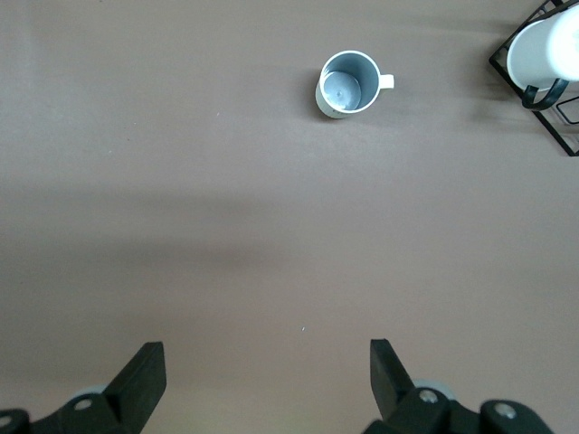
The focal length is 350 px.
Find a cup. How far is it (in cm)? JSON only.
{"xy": [544, 51], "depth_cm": 42.0}
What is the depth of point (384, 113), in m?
0.567
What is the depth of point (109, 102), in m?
0.552
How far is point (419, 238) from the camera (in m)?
0.603
